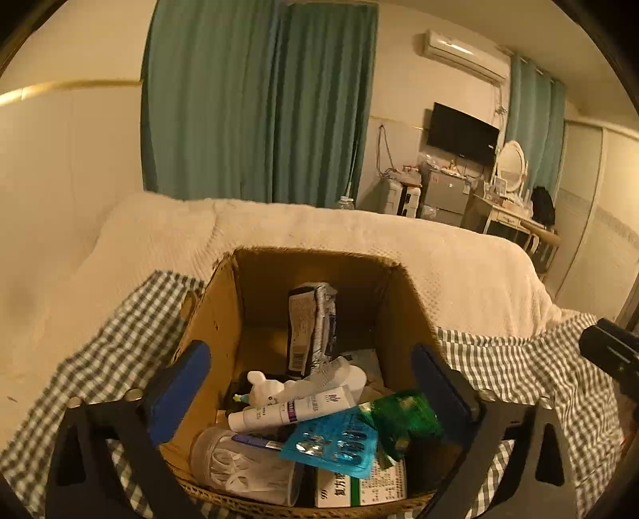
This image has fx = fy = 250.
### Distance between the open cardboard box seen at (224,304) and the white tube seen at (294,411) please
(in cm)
14 centimetres.

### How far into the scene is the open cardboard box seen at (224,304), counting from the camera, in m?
0.26 metres.

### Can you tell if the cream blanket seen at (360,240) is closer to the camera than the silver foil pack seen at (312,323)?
No.

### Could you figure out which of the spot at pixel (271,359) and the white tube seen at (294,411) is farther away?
The spot at pixel (271,359).

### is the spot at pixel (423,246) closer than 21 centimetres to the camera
No.

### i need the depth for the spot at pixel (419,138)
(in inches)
69 inches.

